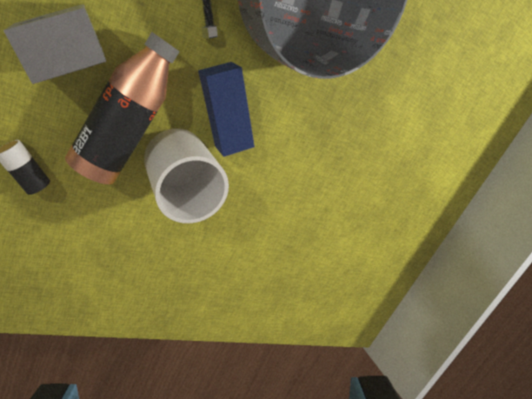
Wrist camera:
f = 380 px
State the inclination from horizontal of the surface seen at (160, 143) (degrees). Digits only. 89
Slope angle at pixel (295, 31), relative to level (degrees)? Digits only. 0
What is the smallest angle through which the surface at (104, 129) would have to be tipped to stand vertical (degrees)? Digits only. 63
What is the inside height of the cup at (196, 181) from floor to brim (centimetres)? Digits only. 7.8
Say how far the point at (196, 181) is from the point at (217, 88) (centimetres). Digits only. 11.4
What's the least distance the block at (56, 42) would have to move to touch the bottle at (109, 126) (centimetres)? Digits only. 1.4
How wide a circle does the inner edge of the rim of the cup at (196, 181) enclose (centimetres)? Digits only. 6.6
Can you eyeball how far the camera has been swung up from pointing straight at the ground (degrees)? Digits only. 38
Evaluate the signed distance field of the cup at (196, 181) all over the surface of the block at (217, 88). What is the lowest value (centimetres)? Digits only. 1.3
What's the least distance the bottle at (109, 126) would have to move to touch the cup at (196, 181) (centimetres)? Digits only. 1.8
